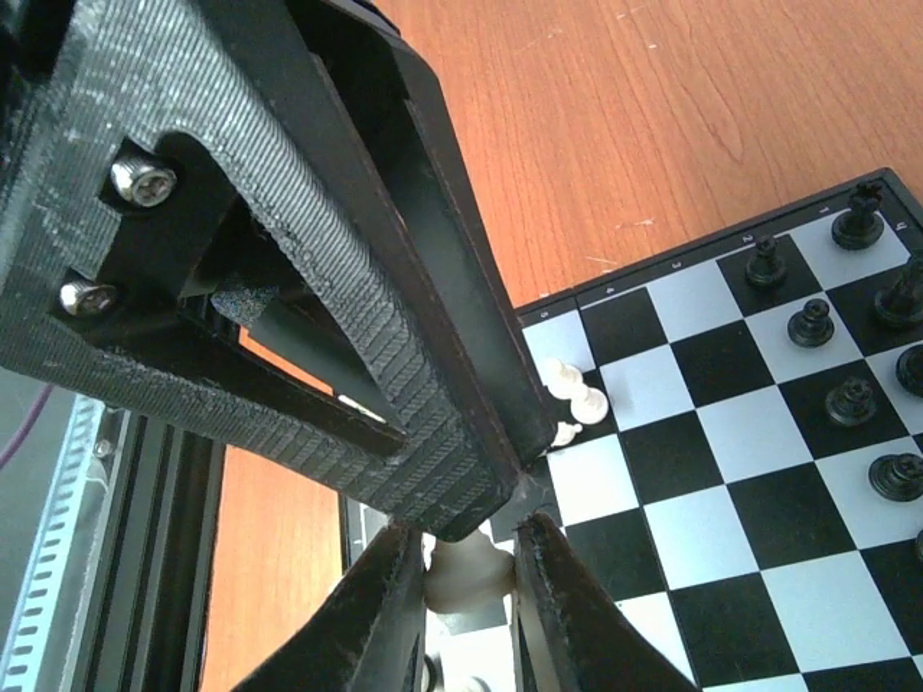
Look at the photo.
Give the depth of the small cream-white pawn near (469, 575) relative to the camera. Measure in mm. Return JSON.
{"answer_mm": 86}

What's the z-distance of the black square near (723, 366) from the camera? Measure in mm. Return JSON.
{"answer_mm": 231}

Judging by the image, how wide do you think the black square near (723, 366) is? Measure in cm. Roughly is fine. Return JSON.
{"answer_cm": 3}

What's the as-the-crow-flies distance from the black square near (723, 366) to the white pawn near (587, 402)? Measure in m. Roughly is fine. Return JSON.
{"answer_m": 0.06}

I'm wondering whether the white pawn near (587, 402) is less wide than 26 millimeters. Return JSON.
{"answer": true}

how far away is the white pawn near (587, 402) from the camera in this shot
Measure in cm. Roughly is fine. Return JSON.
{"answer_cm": 24}

